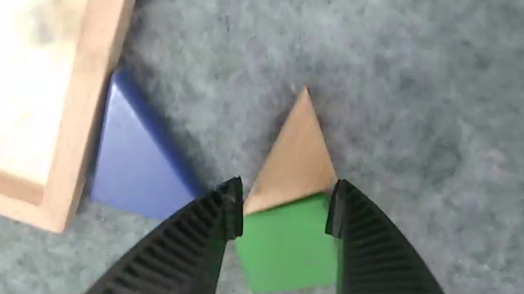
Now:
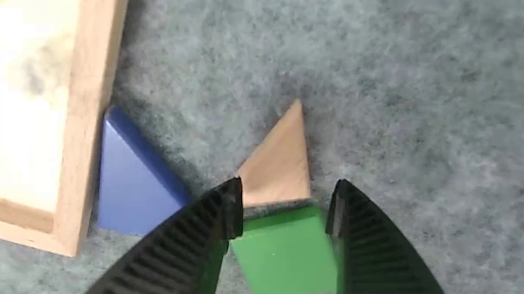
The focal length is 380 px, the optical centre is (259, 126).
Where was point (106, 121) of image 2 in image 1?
[113, 84]
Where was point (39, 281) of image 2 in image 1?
[19, 262]
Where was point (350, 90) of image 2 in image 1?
[363, 69]
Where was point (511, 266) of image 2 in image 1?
[512, 267]
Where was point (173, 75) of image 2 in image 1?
[186, 41]
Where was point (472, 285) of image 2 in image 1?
[472, 286]
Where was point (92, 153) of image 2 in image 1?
[94, 118]
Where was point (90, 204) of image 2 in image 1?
[85, 176]
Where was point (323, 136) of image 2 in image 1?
[332, 116]
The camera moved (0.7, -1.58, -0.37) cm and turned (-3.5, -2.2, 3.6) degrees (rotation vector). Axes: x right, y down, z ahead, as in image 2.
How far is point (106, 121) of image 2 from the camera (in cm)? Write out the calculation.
Match in image 1: (113, 84)
Lens distortion: small
Without the rotation = (113, 84) rotated by (3.5, 2.2, -3.6) degrees = (125, 70)
Shift in y = 70 − 121 = -51 px
Pixels from centre = 70 − 126 = -56 px
Depth = (focal length × move down − pixels from centre × move ahead) ÷ shift = (380 × (-1.58) − (-56) × (-0.37)) ÷ (-51) = (-600.4 − 20.72) ÷ (-51) = -621.12 ÷ (-51) = 12.2 cm
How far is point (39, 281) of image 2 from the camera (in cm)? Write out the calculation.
Match in image 1: (19, 262)
Lens distortion: small
Without the rotation = (19, 262) rotated by (3.5, 2.2, -3.6) degrees = (51, 247)
Shift in y = 247 − 281 = -34 px
Pixels from centre = 247 − 126 = 121 px
Depth = (focal length × move down − pixels from centre × move ahead) ÷ shift = (380 × (-1.58) − 121 × (-0.37)) ÷ (-34) = (-600.4 − (-44.77)) ÷ (-34) = -555.63 ÷ (-34) = 16.3 cm
